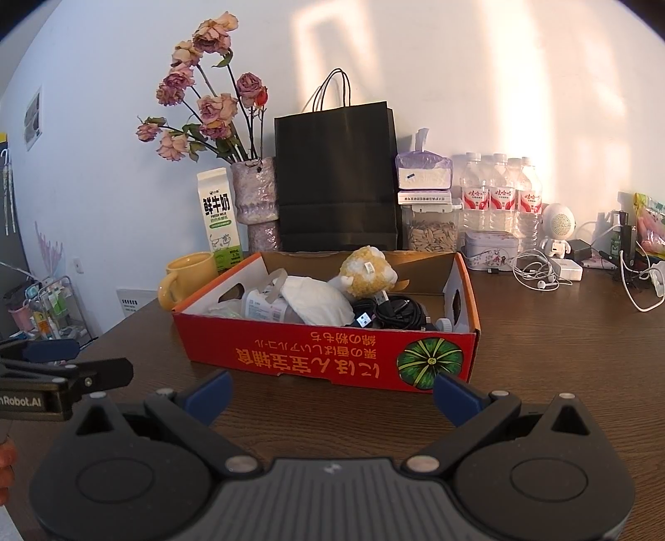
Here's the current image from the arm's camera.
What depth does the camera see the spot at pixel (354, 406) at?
Its depth is about 27.2 centimetres.
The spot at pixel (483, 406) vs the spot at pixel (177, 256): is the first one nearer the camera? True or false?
true
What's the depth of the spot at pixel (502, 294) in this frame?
About 45.1 centimetres.
